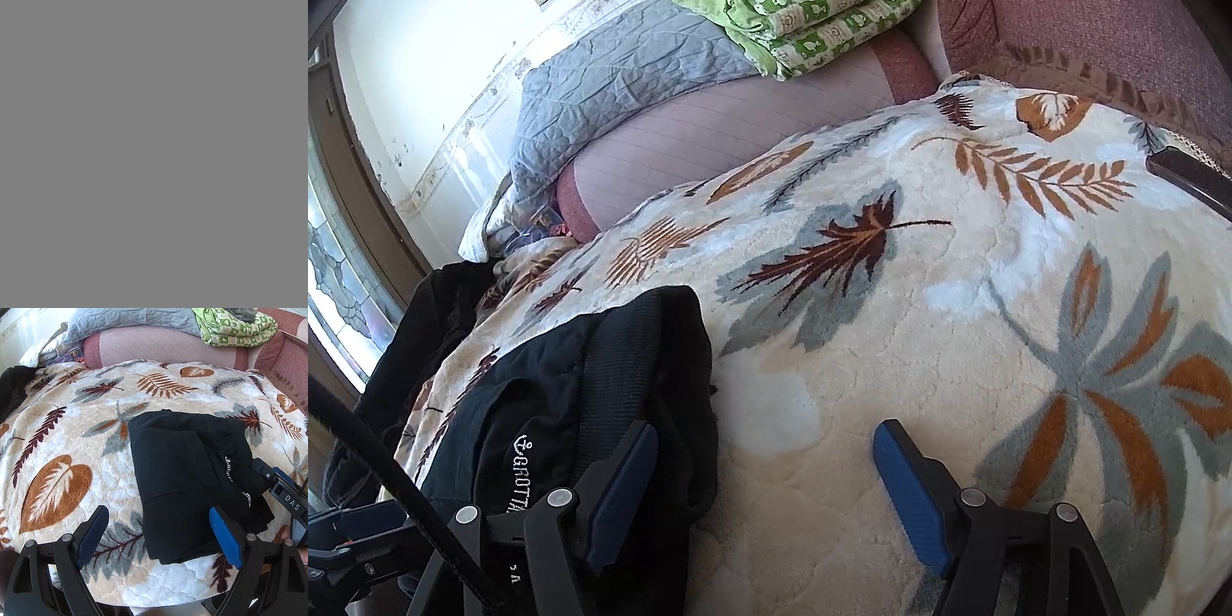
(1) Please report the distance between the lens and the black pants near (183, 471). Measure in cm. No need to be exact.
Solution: ~14 cm
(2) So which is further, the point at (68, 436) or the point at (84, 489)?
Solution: the point at (68, 436)
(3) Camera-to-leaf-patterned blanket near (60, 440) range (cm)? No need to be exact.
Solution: ~24 cm
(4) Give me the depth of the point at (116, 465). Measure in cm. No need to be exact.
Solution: ~21 cm
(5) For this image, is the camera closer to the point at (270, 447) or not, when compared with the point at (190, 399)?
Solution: yes
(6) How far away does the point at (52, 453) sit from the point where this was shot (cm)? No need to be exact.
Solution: ~22 cm
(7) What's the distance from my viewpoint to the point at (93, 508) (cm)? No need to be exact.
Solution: ~17 cm
